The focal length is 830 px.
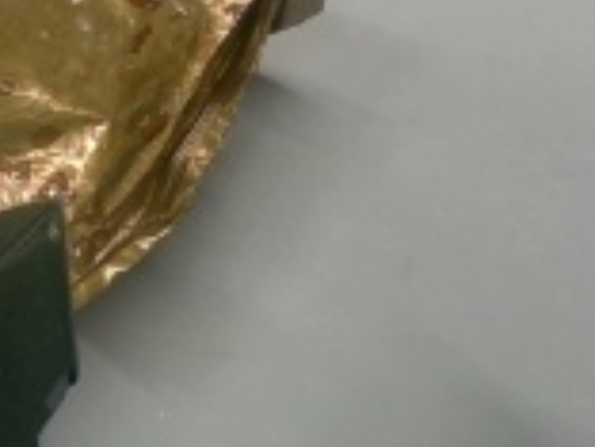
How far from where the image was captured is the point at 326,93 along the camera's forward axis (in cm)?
17.6

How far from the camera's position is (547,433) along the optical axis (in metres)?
0.135

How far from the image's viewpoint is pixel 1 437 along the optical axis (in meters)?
0.078

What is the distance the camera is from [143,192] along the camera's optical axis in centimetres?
13.8

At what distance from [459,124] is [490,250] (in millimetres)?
30

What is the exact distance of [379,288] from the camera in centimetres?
15.1

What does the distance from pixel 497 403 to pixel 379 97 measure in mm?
69

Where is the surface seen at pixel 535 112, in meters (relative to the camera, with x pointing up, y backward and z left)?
(0.023, -0.168, -0.049)

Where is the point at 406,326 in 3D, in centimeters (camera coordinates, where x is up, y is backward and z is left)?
(-1.8, -14.7, -1.9)

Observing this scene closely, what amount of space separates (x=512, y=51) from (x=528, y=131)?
0.022 meters

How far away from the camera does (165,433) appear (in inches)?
5.61

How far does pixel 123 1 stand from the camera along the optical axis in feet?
0.486

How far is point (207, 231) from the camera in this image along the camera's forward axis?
0.162 metres

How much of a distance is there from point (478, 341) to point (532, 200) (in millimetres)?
31

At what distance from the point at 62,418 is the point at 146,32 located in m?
0.068

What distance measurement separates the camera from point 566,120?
0.546ft

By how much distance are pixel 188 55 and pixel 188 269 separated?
40mm

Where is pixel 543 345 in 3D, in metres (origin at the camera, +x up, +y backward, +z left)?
(-0.021, -0.142, -0.043)
